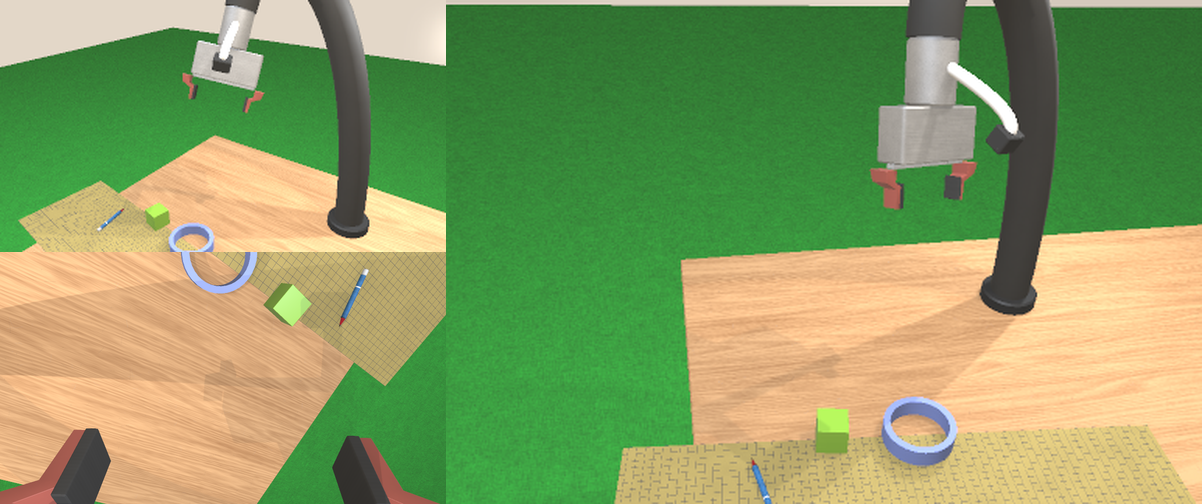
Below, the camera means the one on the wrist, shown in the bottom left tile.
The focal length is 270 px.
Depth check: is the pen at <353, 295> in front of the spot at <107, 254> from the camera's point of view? nope
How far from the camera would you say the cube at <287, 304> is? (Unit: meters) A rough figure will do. I'd estimate 0.36 m.
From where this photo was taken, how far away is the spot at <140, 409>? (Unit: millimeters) The camera is 415 mm from the spot at <140, 409>.
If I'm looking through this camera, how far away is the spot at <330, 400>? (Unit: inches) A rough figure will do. About 53 in from the camera.
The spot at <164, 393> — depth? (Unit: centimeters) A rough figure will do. The depth is 41 cm.
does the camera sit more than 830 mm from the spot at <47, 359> nope
